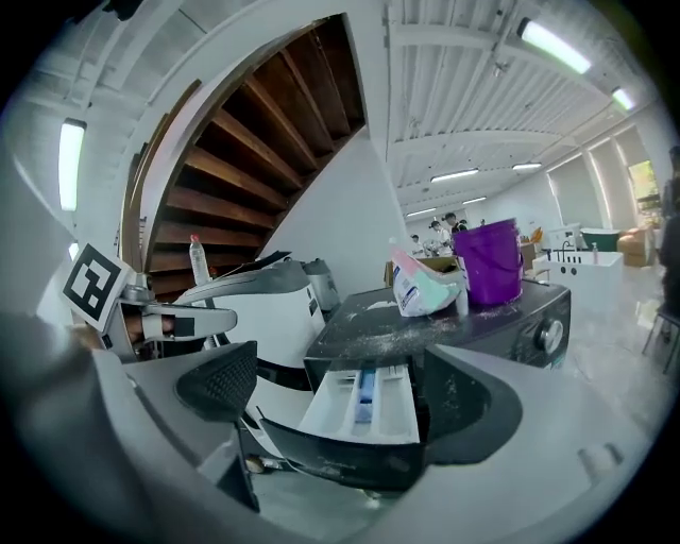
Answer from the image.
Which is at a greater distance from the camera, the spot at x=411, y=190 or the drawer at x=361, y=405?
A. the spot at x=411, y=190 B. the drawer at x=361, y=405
A
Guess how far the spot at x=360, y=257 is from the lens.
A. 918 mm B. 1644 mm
B
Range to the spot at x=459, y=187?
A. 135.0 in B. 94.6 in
A
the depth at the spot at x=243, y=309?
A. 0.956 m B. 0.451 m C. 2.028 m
B
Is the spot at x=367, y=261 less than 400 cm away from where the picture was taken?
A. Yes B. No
A
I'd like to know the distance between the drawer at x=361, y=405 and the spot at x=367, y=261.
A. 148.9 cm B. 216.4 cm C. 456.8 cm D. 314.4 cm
A
